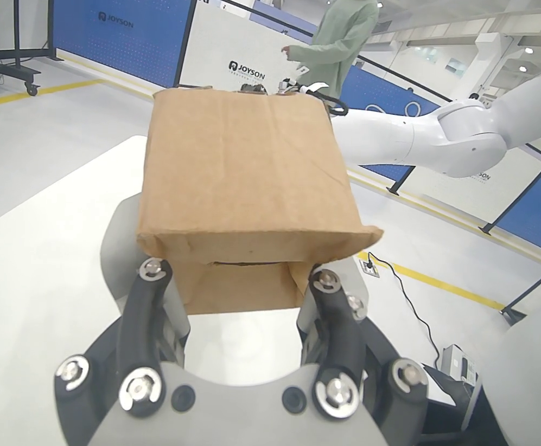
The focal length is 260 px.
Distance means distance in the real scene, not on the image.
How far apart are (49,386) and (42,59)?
3767 mm

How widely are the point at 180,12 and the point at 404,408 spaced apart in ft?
10.76

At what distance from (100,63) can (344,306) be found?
371.1 cm

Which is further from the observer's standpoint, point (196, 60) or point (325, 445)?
point (196, 60)

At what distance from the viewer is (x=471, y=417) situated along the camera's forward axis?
61.8cm

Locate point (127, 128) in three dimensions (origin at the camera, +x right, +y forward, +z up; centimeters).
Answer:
(-116.5, 197.8, 78.0)

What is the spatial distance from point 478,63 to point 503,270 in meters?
2.88

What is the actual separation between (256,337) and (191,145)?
1.036 ft

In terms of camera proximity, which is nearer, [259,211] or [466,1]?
[259,211]

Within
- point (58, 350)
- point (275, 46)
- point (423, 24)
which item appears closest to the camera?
point (58, 350)

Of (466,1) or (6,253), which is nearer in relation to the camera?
(6,253)

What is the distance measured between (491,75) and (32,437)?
17.165 feet

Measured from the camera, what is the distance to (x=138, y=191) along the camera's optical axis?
0.47 metres

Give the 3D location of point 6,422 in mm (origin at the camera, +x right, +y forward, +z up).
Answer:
(-210, 170, -163)

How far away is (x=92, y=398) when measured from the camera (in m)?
0.06

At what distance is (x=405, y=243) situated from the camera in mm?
2390

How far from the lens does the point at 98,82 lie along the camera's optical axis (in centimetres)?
252.2

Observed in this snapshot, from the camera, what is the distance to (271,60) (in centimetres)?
260.2

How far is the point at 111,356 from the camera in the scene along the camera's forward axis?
2.83 inches

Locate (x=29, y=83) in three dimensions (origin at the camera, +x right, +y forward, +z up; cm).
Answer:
(-189.7, 173.3, 111.2)

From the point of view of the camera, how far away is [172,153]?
9.1 cm

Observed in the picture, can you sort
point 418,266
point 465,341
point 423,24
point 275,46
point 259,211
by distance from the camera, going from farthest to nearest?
point 423,24 → point 275,46 → point 418,266 → point 465,341 → point 259,211

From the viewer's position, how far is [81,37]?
2485 millimetres
